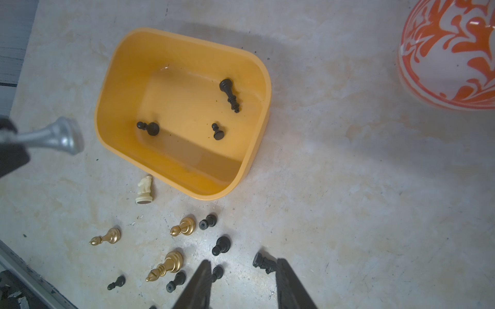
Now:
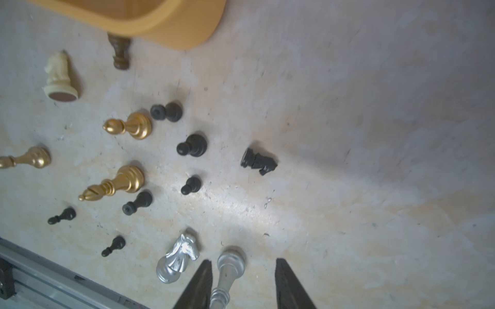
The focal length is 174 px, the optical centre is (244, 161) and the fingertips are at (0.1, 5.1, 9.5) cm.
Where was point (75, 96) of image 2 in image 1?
[150, 201]
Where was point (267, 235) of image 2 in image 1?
out of view
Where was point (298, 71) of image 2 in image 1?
[292, 208]
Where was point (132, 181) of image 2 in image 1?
[176, 264]
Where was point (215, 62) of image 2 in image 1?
[241, 194]
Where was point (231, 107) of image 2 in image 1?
[248, 222]
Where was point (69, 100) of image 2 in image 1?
[146, 203]
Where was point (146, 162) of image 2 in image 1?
[186, 250]
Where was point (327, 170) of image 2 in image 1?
[314, 275]
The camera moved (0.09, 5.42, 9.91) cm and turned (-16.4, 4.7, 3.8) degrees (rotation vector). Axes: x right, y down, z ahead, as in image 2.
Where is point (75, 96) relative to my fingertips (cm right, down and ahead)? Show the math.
In image 1: (150, 201)
Lens distortion: small, but non-square pixels can throw off triangulation
Estimated depth ≈ 18.0 cm
Right of the camera ≈ -17.6 cm
Down from the camera ≈ -6.4 cm
From the fingertips = (right, down, depth) − fingertips = (-17.6, -6.4, 18.0) − (0.1, 5.1, 9.5) = (-17.7, -11.5, 8.5) cm
Would closing now pinch that exact spot? no
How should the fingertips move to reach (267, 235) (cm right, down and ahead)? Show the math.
In image 1: out of view, so can't triangulate
Estimated depth ≈ 17.9 cm
Right of the camera ≈ 2.4 cm
Down from the camera ≈ 7.1 cm
From the fingertips = (right, down, depth) − fingertips = (2.4, 7.1, 17.9) − (0.1, 5.1, 9.5) = (2.3, 2.0, 8.4) cm
Would closing now pinch that exact spot? no
